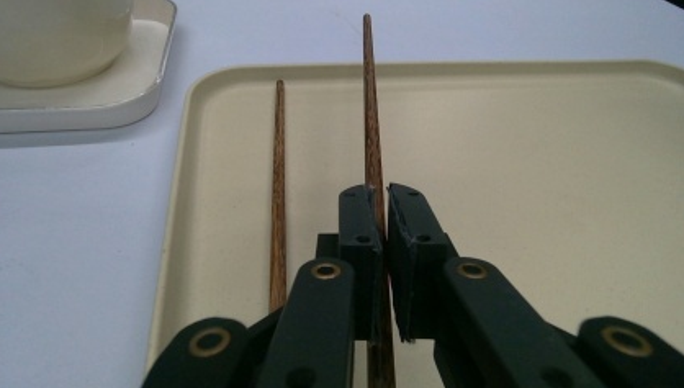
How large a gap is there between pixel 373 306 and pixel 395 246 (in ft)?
0.05

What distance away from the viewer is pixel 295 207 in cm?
16.4

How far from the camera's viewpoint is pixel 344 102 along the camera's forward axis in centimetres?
22.5

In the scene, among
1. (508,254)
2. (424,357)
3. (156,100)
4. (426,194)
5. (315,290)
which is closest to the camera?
(315,290)

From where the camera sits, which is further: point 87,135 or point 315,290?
point 87,135

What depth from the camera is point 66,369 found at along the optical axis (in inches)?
4.45

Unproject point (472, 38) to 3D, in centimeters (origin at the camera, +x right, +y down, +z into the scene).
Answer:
(11.7, -14.0, 31.8)

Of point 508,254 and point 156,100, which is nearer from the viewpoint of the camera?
point 508,254

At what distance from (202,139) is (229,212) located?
0.05m

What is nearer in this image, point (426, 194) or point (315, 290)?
point (315, 290)

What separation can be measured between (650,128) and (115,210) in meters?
0.33

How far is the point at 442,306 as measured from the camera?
0.07 meters

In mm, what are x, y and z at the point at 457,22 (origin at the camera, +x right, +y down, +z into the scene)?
(111, -165, 340)

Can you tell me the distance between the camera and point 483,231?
165 millimetres

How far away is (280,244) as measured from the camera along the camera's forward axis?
14.7cm

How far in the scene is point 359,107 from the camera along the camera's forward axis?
0.733 ft

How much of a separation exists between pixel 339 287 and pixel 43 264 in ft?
0.44

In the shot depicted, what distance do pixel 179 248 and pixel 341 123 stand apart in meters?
0.11

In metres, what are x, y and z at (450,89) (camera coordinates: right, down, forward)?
(0.077, -0.074, 0.250)

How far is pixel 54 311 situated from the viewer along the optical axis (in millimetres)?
125

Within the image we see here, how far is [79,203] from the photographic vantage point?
0.16 metres

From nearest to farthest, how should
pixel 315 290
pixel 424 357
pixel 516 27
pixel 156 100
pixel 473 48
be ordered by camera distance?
pixel 315 290 < pixel 424 357 < pixel 156 100 < pixel 473 48 < pixel 516 27

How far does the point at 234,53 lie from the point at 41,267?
186mm
